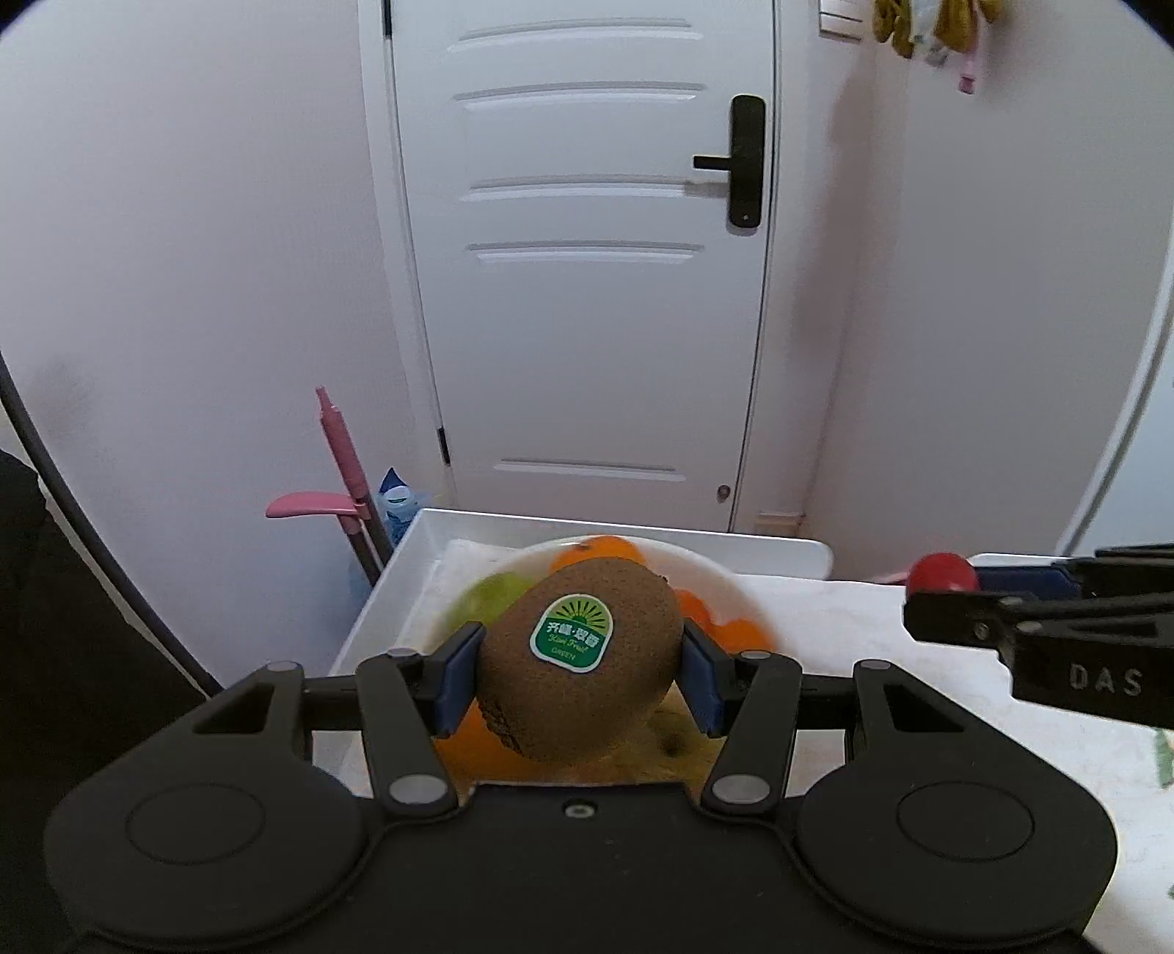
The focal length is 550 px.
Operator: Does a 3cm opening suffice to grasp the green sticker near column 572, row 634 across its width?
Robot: yes
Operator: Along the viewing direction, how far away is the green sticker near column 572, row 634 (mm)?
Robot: 127mm
